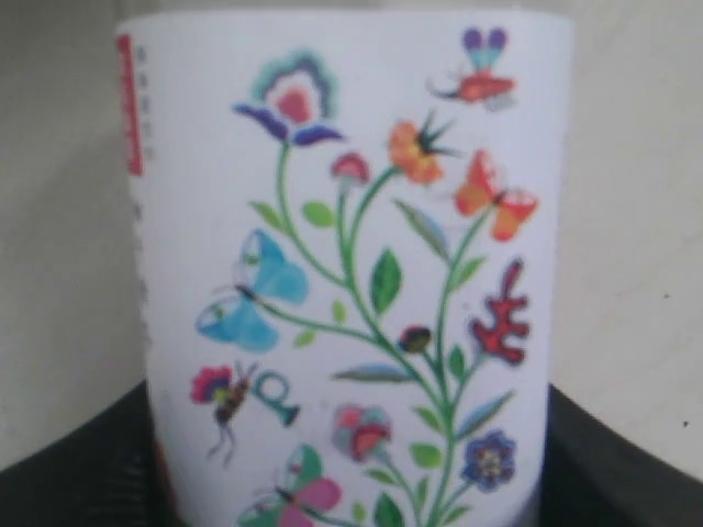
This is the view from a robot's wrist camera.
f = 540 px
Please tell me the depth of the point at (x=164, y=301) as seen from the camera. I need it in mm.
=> 71mm
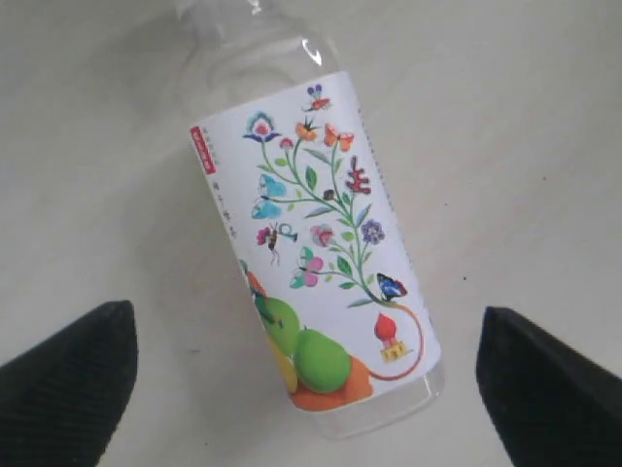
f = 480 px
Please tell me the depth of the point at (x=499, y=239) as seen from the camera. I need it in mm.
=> 232mm
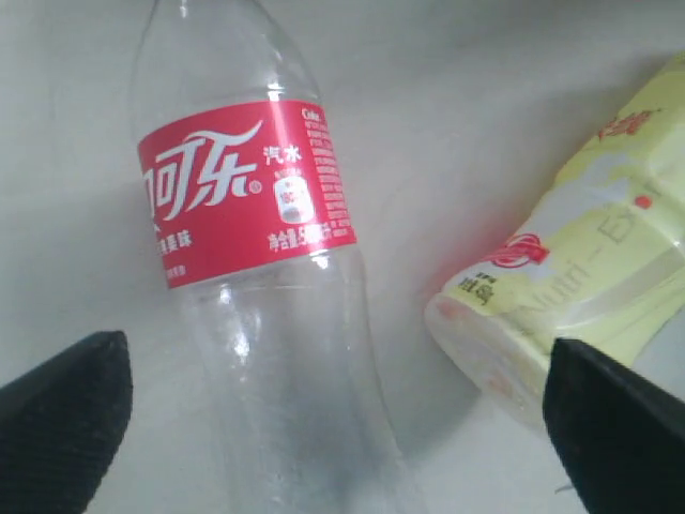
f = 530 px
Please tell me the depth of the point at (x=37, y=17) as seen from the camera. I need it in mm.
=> 205mm
